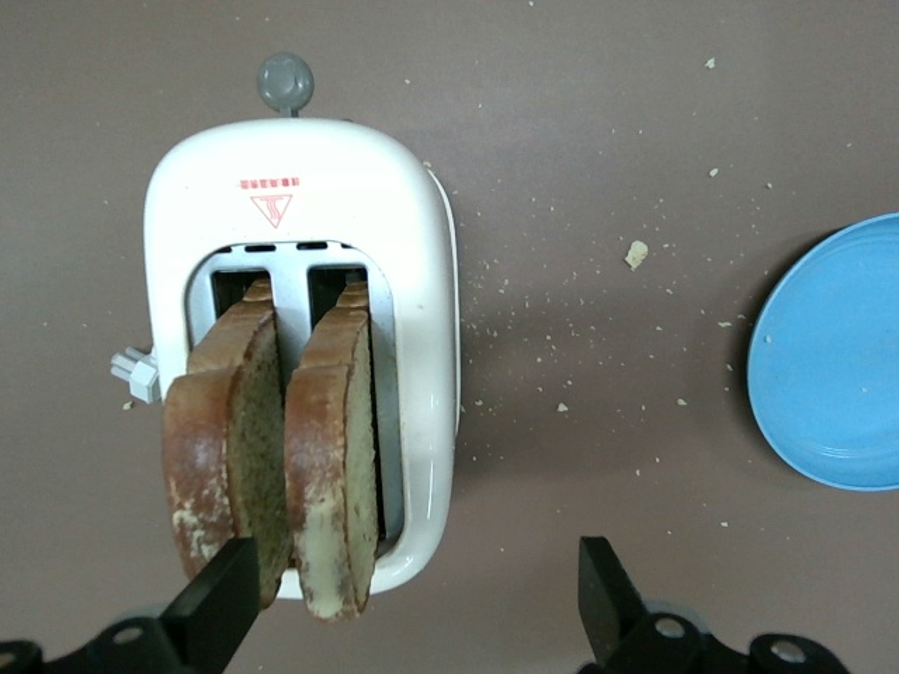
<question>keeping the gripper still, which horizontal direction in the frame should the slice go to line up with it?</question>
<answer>Right</answer>
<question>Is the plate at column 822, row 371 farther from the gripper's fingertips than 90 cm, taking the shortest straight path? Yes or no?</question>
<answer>No</answer>
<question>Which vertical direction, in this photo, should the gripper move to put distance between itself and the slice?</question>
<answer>Down</answer>
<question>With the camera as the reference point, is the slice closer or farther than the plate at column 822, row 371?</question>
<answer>Closer</answer>
